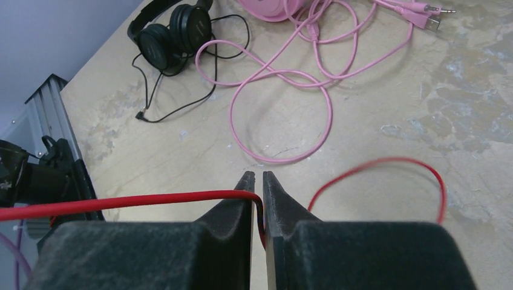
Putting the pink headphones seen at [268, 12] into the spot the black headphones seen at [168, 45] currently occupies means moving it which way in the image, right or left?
Left.
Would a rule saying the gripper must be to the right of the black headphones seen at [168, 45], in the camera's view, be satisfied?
Yes.
